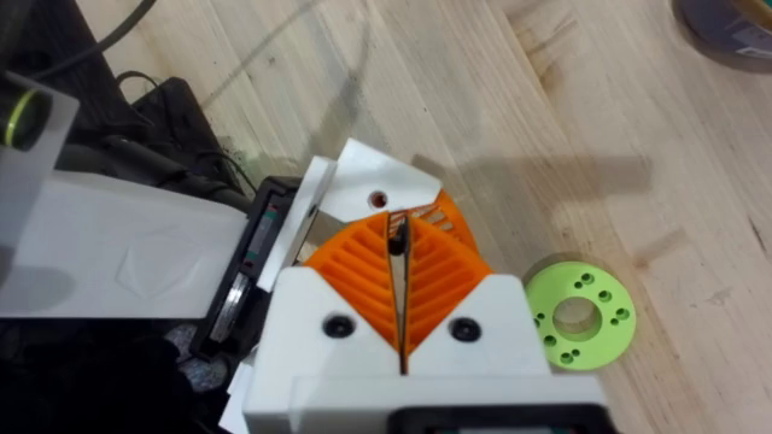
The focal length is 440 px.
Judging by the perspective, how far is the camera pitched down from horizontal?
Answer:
75°
